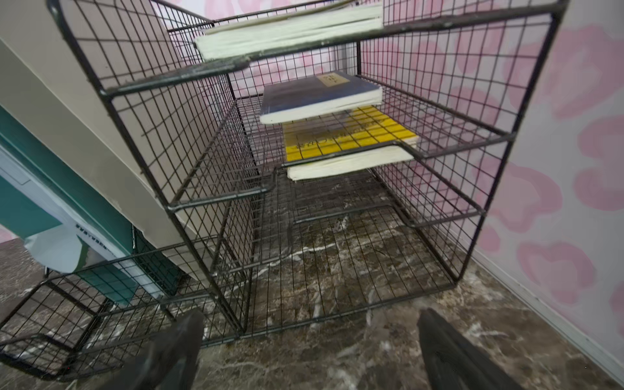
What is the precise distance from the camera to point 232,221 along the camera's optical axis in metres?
0.265

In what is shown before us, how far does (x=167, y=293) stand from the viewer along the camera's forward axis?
0.255 metres

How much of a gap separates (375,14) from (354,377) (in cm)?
27.2

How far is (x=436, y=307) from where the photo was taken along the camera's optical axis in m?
0.208

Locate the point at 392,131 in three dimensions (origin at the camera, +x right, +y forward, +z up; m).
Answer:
(0.096, 0.254, 0.069)

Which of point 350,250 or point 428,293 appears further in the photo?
point 350,250

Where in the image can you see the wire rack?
(337, 304)

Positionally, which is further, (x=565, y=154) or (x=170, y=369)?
(x=565, y=154)

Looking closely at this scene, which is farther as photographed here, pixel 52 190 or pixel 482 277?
pixel 482 277

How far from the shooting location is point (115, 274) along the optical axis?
0.230 meters

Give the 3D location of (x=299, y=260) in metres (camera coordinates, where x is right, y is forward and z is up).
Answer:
(-0.013, 0.276, -0.077)

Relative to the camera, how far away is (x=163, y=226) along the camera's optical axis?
22.7 centimetres

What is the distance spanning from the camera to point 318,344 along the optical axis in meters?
0.199

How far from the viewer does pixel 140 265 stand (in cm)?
22.1

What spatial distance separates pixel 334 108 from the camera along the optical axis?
8.85 inches

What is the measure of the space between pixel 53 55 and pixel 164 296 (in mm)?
230

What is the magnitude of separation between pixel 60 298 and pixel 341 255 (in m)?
0.377

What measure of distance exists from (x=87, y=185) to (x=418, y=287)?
31.8 centimetres
